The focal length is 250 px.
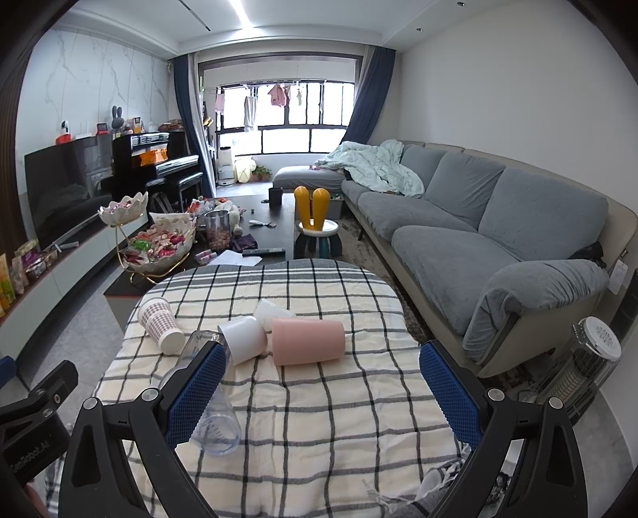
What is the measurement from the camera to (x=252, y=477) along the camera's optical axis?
0.204 metres

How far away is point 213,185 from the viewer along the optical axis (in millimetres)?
3123

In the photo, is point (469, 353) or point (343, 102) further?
point (343, 102)

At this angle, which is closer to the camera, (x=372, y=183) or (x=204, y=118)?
(x=372, y=183)

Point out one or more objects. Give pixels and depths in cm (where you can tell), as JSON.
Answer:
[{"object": "houndstooth paper cup", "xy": [159, 325], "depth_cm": 33.6}, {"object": "heater", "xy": [589, 358]}, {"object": "white cup", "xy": [243, 339], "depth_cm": 33.6}, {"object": "clear bluish plastic cup", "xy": [217, 414]}, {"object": "pink cup", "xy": [307, 342], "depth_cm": 33.8}, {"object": "grey sofa", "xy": [498, 222], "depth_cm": 109.1}]

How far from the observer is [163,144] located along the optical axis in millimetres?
2369

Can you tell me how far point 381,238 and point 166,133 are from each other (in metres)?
3.080

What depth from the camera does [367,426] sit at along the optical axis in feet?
0.897

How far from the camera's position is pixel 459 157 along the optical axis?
5.011ft

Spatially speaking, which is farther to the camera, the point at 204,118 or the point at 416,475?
the point at 204,118

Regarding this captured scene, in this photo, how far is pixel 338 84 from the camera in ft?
11.590

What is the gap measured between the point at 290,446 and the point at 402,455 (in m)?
0.139

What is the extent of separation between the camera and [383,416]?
0.285 meters

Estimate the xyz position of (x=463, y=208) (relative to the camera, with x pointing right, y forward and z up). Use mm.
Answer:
(941, 1402, 434)

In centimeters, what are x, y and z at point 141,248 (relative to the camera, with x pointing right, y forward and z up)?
(-61.4, 66.5, 8.6)

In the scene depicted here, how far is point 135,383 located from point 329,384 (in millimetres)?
318

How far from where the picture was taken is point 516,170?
1000 mm

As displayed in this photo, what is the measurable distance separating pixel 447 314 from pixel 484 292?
22.8 centimetres
